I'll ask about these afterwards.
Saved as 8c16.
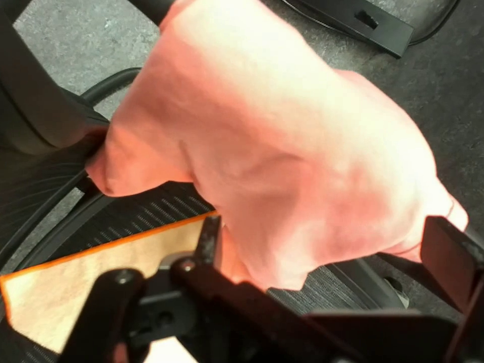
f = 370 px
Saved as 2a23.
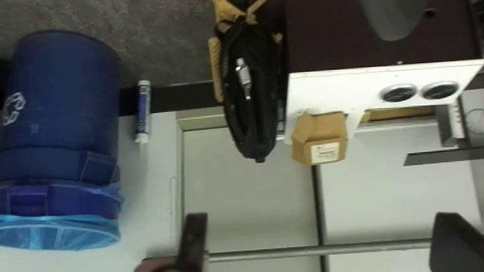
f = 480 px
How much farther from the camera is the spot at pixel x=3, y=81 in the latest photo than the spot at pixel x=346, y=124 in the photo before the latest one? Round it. 2.31 m.
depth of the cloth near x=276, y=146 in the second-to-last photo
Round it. 0.18 m.
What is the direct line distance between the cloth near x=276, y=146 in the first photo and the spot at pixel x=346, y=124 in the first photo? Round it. 0.03 m.
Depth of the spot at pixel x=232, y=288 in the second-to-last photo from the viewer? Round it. 0.10 m.
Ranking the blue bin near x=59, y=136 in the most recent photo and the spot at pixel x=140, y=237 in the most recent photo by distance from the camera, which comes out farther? The spot at pixel x=140, y=237 in the most recent photo.
